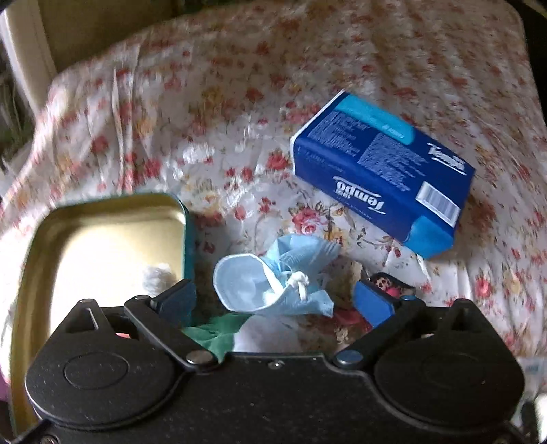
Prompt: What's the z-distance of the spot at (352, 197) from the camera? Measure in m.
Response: Close to 0.217 m.

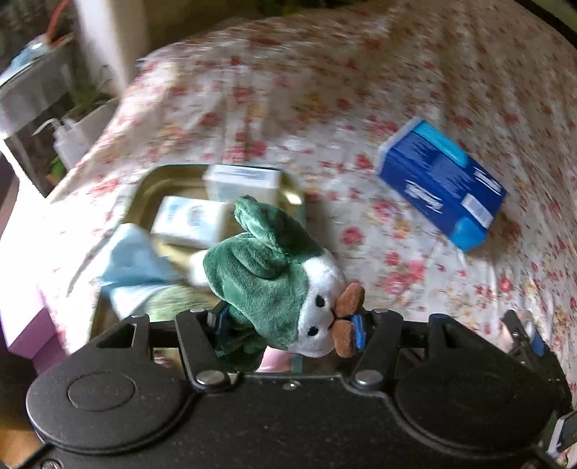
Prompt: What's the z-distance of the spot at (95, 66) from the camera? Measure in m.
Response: Close to 0.447 m.

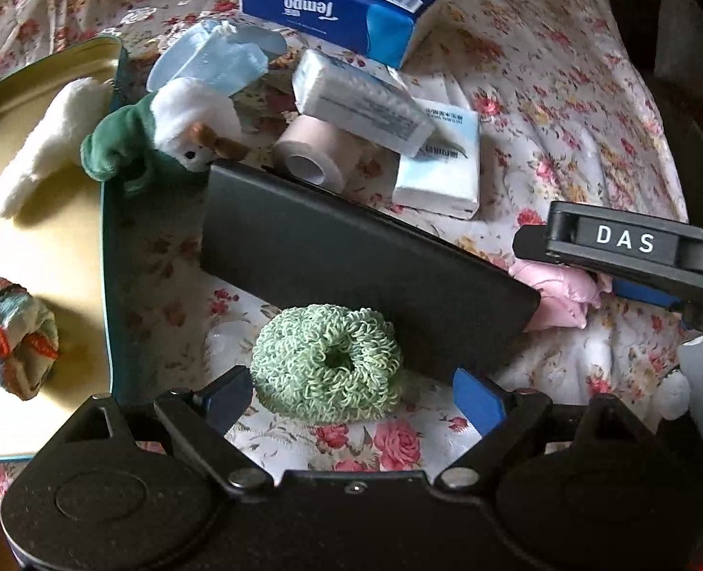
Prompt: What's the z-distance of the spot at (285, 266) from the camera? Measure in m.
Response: Close to 0.166 m.

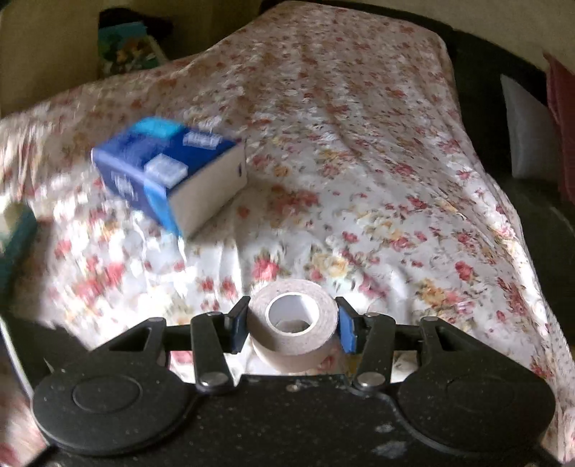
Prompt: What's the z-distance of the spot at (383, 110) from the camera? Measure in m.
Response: Close to 0.532 m.

